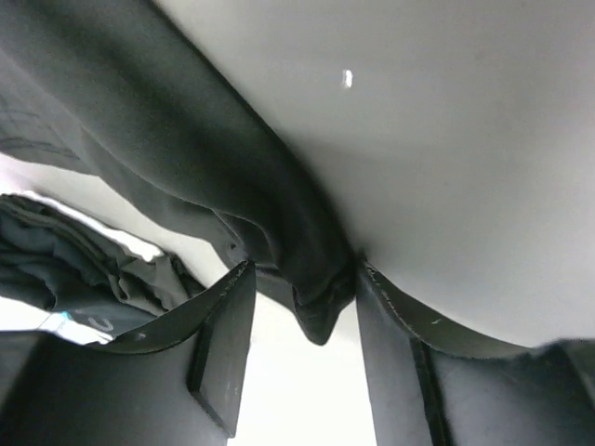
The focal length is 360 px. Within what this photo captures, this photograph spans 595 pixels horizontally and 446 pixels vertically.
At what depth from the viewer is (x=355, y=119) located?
0.096m

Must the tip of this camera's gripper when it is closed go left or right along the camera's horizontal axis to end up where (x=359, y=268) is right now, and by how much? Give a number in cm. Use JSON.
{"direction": "right", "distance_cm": 2.1}

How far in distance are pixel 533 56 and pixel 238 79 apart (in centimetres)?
7.3

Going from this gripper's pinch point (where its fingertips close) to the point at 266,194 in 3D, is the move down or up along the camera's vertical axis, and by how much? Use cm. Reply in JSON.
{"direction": "up", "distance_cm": 2.9}

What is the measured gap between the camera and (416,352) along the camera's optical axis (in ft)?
0.216

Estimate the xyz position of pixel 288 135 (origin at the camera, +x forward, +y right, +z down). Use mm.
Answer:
(113, -4, -28)

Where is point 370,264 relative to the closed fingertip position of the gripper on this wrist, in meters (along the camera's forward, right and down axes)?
(-0.004, 0.026, -0.003)

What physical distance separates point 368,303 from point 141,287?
0.732ft

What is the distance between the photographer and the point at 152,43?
10.1cm

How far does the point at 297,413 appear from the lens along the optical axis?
1.334 ft

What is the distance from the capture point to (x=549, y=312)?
115mm

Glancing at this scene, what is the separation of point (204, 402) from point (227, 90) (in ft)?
0.273

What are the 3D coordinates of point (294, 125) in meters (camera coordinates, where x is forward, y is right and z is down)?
(0.109, -0.002, -0.029)

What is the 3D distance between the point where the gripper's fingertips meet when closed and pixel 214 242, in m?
0.049

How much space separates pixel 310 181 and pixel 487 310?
0.079m

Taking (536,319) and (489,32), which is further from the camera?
(536,319)

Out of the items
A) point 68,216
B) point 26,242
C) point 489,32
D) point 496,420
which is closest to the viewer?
point 496,420

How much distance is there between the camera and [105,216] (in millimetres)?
295

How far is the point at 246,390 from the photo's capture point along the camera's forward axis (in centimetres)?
43.4

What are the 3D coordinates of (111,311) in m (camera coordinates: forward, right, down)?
(0.289, -0.153, 0.071)

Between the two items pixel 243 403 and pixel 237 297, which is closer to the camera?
pixel 237 297

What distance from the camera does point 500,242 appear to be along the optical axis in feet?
0.337

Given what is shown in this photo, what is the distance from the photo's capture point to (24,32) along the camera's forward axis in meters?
0.097

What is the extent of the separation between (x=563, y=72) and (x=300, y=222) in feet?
0.269

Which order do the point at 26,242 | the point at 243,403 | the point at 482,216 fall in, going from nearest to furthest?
the point at 482,216, the point at 26,242, the point at 243,403

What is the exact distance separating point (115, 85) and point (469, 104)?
3.69 inches

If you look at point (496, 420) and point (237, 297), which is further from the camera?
point (237, 297)
